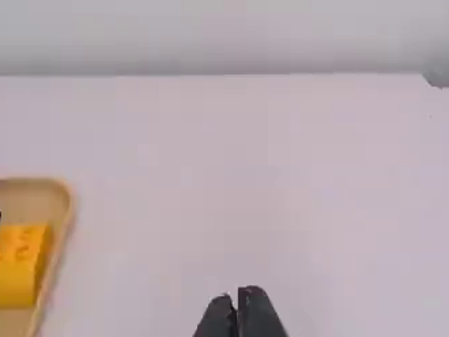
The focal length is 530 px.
Prompt: Quick one: lateral offset from the jaws to the yellow block? Report lengths in metres. Use a full sentence.
Response: Lining my fingers up with the yellow block takes a sideways move of 0.132 m left.

Prompt: After going 0.3 m forward, am I still short of the yellow block?
Response: no

